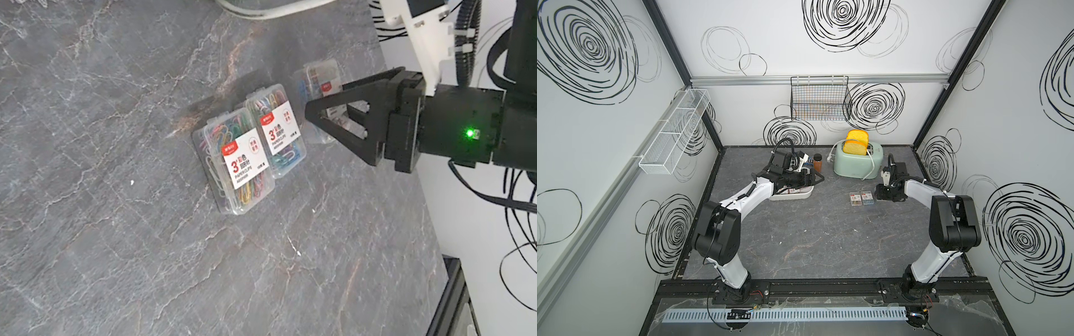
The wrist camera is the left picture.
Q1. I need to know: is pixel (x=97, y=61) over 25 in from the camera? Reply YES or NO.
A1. NO

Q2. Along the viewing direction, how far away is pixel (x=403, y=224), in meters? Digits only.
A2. 0.598

